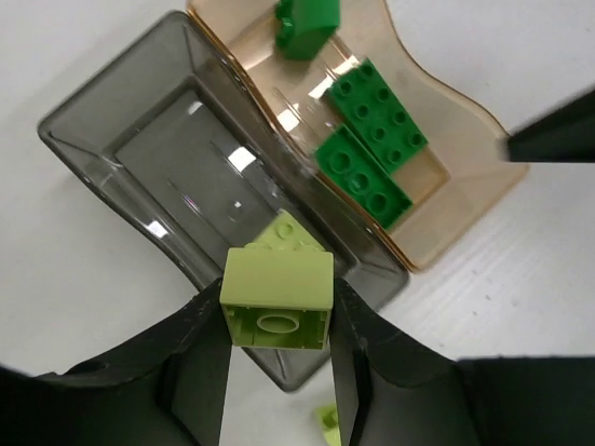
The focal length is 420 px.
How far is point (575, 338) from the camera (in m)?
0.29
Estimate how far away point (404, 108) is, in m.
0.25
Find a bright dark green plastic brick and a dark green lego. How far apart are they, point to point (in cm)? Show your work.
Bright dark green plastic brick: at (361, 94), depth: about 24.1 cm
Dark green lego: at (308, 10), depth: about 20.2 cm
Difference in the image plane: about 4.2 cm
Depth difference = 24.1 - 20.2 = 3.9 cm
Straight-line distance = sqrt(difference in the image plane^2 + depth difference^2) = sqrt(4.2^2 + 3.9^2) = 5.7 cm
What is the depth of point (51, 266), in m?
0.23
